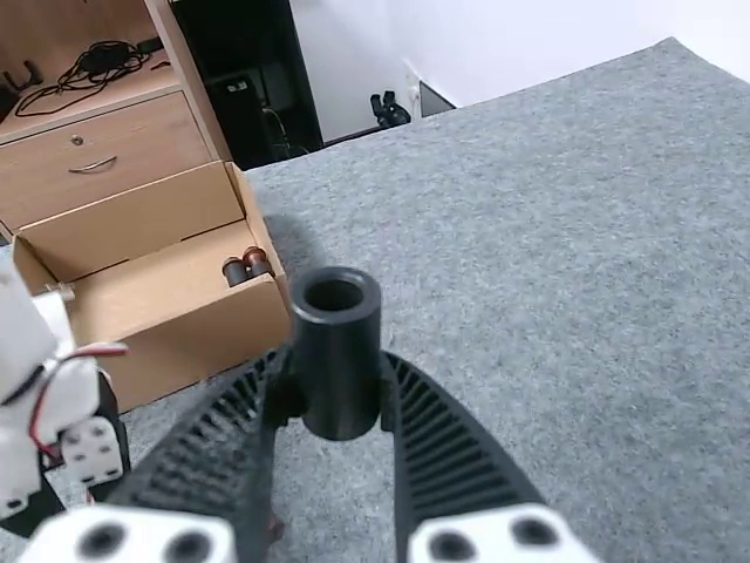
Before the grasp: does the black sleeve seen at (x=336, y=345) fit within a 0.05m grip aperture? Yes
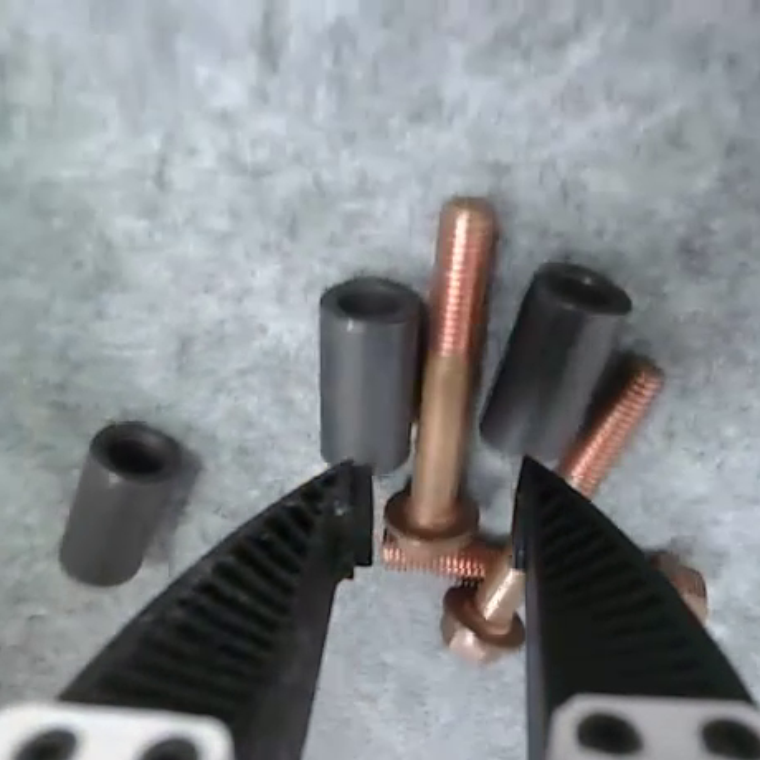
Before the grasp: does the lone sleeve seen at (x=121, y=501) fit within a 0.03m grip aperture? Yes
